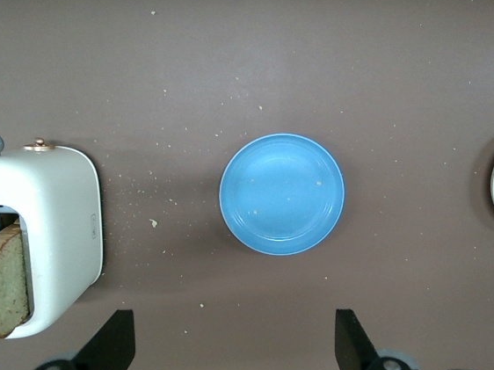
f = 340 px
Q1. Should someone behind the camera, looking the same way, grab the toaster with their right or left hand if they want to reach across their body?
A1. Right.

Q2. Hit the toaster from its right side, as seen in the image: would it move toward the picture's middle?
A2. No.

